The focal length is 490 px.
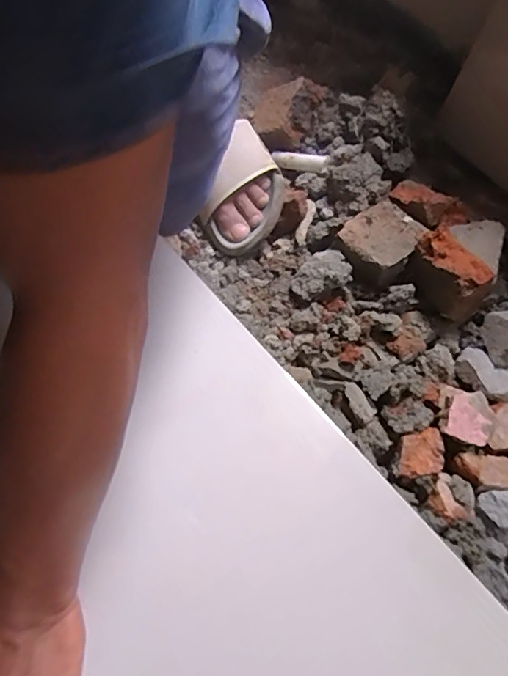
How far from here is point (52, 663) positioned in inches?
12.35

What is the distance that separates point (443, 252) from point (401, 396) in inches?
6.53

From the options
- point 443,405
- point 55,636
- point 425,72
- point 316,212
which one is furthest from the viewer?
point 425,72

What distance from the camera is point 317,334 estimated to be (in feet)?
1.715

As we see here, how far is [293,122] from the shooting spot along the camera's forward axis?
24.36 inches

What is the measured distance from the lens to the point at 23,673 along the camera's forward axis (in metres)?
0.305

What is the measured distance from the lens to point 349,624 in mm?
373

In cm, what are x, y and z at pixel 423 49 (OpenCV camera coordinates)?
(25.2, -43.1, 72.5)

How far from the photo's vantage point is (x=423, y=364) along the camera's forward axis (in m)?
0.527

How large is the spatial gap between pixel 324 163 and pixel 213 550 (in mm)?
467

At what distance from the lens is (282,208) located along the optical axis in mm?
571

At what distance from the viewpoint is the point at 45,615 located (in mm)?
311

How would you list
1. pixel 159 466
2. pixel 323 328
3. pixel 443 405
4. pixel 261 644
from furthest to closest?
pixel 323 328 > pixel 443 405 > pixel 159 466 > pixel 261 644

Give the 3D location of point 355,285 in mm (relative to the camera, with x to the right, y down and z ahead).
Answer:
(117, -61, 562)

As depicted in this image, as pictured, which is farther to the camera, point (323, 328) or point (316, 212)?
point (316, 212)

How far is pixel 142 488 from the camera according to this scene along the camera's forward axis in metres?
0.415

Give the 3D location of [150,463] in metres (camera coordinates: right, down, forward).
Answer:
(-0.090, 0.109, 0.424)

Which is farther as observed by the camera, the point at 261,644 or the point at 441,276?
the point at 441,276

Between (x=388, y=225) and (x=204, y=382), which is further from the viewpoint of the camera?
(x=388, y=225)

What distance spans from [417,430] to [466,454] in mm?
52

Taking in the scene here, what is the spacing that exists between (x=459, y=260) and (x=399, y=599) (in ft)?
1.112

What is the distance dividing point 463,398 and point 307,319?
0.172 m

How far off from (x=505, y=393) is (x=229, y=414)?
0.933ft
